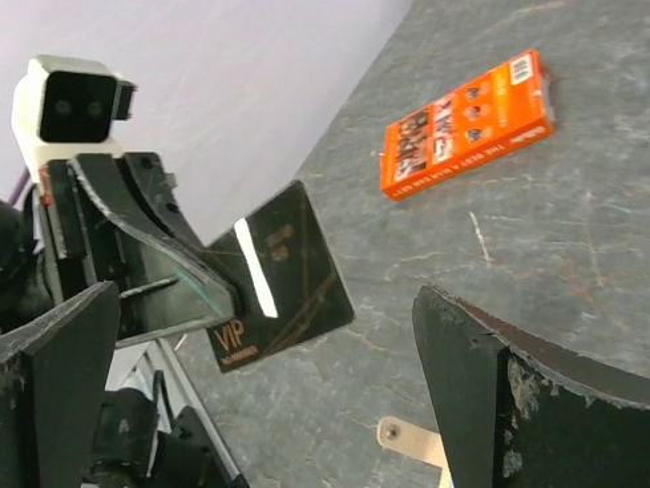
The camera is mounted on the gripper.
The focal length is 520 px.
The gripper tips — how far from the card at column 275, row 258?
5.0 cm
